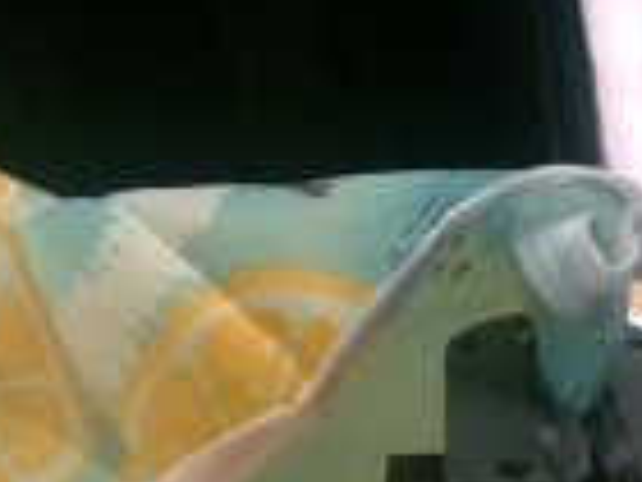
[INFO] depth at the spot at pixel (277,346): 0.5 ft
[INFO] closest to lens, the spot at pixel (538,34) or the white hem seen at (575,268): the white hem seen at (575,268)
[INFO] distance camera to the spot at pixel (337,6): 5.4 ft
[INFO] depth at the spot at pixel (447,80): 5.3 ft
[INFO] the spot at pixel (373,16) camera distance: 5.4 ft
